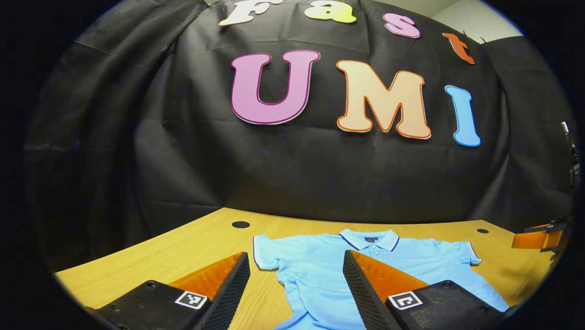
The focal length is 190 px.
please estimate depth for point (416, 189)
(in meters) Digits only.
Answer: 0.545
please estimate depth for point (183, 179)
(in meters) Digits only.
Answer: 0.614
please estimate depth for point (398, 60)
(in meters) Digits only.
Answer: 0.528
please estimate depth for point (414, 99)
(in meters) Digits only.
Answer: 0.529
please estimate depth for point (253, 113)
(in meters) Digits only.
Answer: 0.594
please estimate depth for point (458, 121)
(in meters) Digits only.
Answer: 0.497
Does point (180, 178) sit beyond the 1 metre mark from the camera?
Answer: No
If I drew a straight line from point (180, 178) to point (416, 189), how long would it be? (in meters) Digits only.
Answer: 0.843
